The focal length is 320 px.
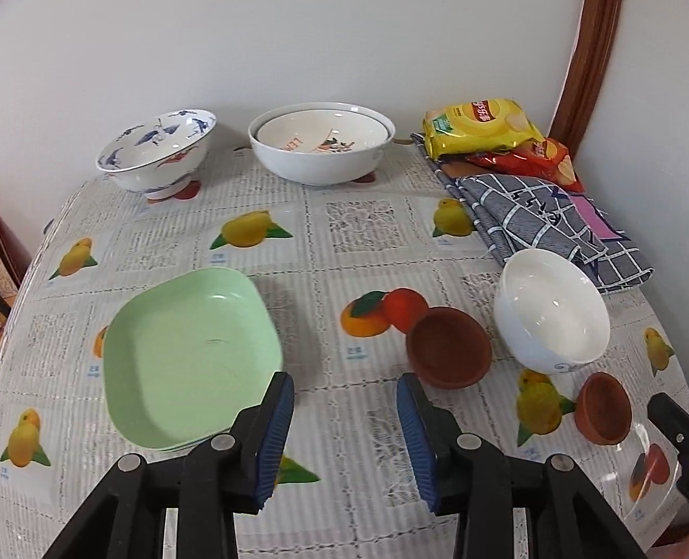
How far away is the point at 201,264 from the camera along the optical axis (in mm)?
311

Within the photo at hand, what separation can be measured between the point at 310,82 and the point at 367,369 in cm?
44.3

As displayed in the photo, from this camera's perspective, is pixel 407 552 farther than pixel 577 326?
No

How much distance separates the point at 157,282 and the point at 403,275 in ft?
0.83

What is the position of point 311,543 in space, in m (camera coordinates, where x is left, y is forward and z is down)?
(0.022, 0.160, 0.174)

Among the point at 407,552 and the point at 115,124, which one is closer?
the point at 407,552

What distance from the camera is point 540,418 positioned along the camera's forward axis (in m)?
0.22

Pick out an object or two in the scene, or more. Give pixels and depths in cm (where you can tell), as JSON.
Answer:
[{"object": "smaller", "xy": [603, 414], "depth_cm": 20.5}, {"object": "blue-patterned bowl", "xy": [157, 150], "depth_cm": 42.2}, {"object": "white bowl", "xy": [552, 318], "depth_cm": 27.6}, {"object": "checked cloth", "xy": [544, 219]}, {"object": "larger", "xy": [449, 347], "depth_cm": 24.7}]

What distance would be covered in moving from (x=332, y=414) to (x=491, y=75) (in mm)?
611

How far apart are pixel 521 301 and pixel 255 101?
18.71 inches

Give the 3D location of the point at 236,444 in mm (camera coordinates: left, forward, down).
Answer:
(28, 73, 43)

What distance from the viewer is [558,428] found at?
21.5cm

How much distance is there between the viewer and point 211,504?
51mm

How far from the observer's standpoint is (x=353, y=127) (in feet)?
1.50

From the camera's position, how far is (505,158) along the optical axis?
0.44 meters

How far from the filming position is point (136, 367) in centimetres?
22.1

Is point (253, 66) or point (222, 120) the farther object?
point (222, 120)

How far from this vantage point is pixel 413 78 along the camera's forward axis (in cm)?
46.6
